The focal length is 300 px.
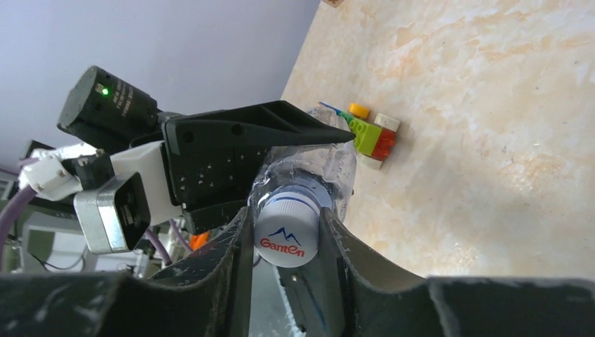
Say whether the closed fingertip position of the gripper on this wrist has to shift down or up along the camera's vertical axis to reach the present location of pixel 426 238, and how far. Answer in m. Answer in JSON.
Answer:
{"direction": "down", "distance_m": 0.043}

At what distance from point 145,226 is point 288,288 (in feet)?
1.013

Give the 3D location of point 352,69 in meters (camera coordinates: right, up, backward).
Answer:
(0.083, 0.153, -0.460)

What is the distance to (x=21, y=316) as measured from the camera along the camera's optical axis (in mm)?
31

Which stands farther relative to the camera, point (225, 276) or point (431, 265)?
point (431, 265)

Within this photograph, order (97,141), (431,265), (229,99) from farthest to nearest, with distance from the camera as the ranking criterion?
(229,99) → (431,265) → (97,141)

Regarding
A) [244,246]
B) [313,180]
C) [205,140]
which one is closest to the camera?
[244,246]

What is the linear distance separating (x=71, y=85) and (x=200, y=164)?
1.905 feet

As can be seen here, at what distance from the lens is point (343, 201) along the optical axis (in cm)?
18.0

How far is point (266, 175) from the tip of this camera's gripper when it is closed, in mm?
29

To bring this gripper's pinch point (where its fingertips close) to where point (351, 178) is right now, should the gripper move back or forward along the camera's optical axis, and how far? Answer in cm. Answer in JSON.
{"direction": "forward", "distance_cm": 4.9}

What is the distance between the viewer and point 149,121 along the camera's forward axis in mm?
262

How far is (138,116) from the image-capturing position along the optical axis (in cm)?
25.4

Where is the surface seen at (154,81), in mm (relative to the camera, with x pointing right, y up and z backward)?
(-313, 195, -658)

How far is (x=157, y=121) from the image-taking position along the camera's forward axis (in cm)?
27.2

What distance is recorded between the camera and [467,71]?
0.928 ft

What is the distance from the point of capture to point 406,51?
36.4cm

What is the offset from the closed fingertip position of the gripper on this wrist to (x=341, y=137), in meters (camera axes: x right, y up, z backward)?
(0.034, 0.043, -0.061)

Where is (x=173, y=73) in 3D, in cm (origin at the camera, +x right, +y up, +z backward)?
(-27.2, 21.3, -66.2)

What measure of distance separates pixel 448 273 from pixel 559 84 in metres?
0.165

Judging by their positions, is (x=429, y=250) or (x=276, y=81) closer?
(x=429, y=250)

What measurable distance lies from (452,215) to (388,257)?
0.084 m

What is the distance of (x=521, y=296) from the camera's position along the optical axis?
0.033 metres

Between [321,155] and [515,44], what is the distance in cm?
19.8

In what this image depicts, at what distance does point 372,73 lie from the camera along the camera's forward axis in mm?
412

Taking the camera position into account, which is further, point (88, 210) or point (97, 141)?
point (97, 141)

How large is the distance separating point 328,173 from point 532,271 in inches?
6.23
